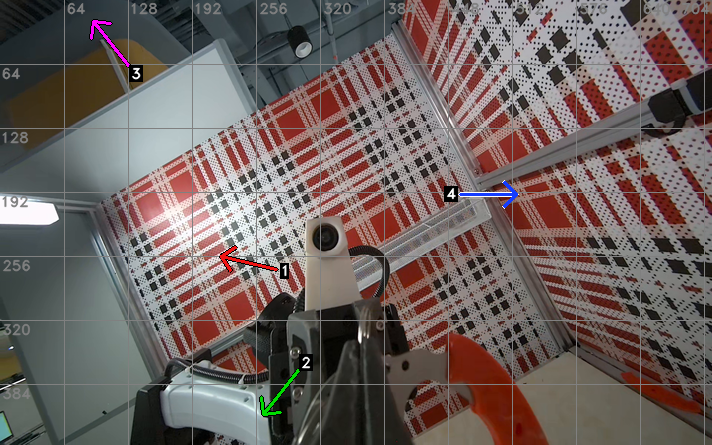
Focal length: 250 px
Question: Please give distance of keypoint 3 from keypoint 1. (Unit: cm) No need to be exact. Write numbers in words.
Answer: One hundred sixty centimetres

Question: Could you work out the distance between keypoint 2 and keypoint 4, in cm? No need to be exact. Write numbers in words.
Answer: Sixty-four centimetres

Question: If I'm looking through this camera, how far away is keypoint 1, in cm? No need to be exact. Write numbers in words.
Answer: Seventy-three centimetres

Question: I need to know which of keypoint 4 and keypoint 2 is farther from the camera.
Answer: Keypoint 4

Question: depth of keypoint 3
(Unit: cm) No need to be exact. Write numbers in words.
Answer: One hundred thirty-three centimetres

